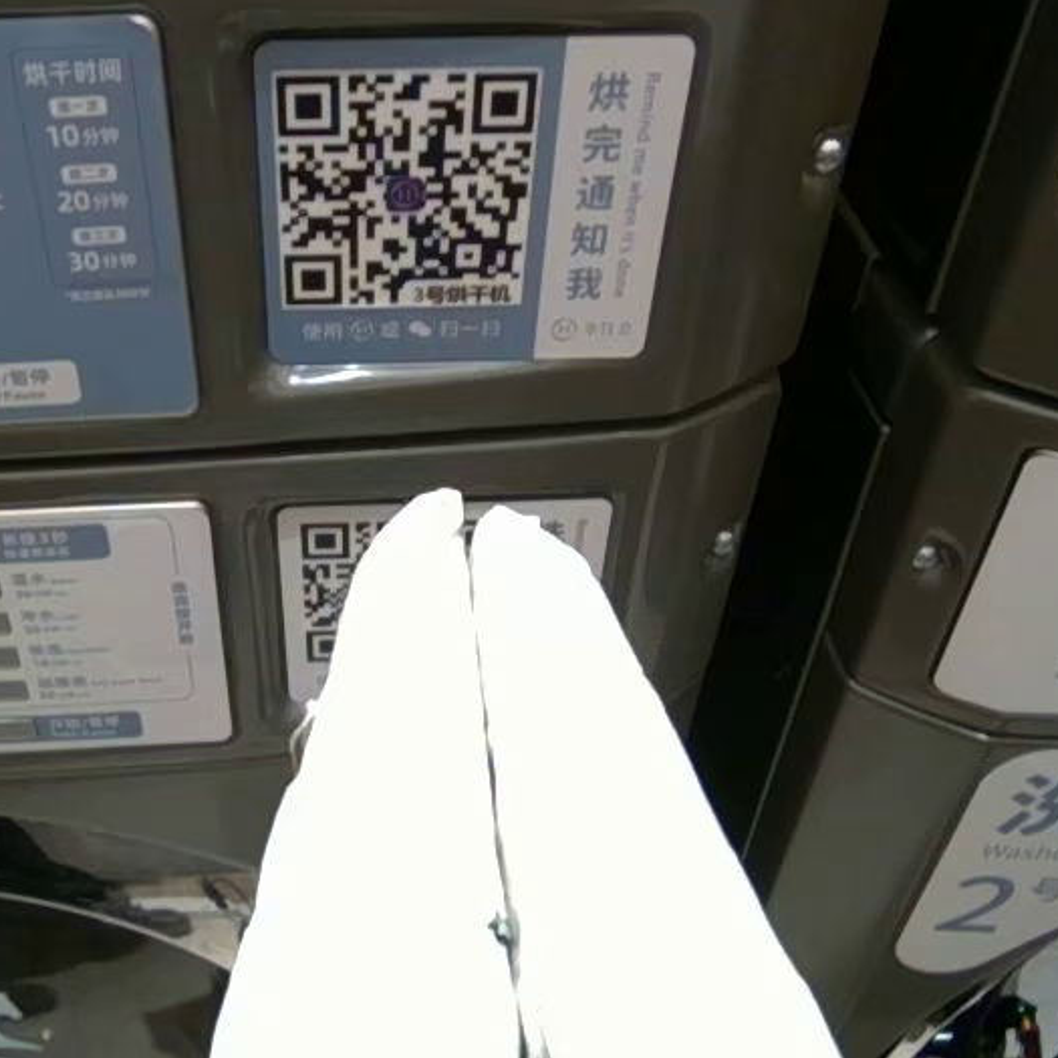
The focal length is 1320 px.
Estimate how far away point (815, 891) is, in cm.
55.2
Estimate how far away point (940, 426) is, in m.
0.402
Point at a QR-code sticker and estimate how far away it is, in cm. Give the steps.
Position in the image: (402, 142)
Endpoints: (277, 188), (533, 188)
Apparent span = 533 − 277 = 256 px
True span ≈ 6.1 cm
Depth = focal length × true span ÷ apparent span = 1320 × 6.1 ÷ 256 = 31.5 cm
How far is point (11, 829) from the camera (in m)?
0.505
